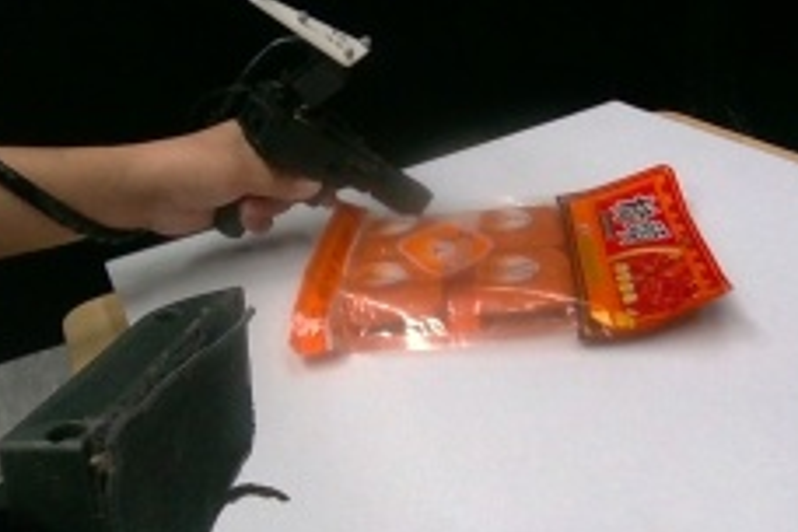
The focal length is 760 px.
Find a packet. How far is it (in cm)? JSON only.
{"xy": [586, 260], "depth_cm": 47.5}
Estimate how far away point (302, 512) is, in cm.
34.9
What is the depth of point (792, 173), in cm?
58.3
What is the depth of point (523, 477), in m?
0.352
